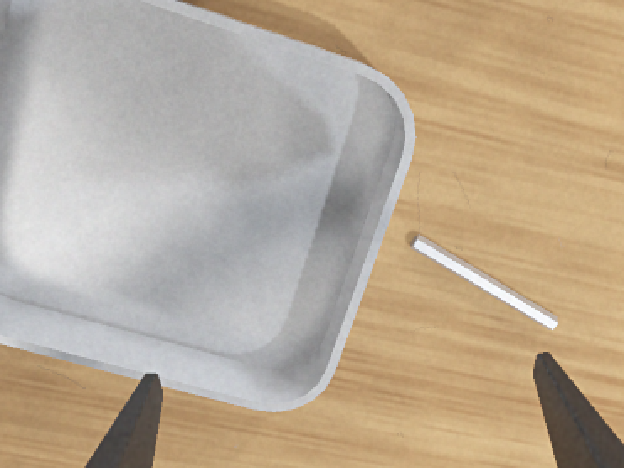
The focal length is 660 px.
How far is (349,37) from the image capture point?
0.230 m

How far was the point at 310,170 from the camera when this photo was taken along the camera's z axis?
0.240m

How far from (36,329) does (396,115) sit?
5.84 inches

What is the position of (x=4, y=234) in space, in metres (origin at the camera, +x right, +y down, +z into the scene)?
(-0.112, 0.000, 0.247)

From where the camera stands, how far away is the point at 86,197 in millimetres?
243

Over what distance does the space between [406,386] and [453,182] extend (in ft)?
0.283

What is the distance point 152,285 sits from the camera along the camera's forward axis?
253 mm

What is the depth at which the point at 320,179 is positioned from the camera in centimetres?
24.1

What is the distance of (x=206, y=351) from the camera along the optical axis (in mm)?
261

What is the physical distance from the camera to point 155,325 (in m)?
0.258

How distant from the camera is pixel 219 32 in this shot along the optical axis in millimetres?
227

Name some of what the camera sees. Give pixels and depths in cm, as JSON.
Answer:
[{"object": "tray", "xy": [157, 186], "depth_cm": 24.2}]

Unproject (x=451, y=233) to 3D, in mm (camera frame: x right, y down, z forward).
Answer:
(53, 0, 250)

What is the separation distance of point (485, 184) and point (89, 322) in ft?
0.519
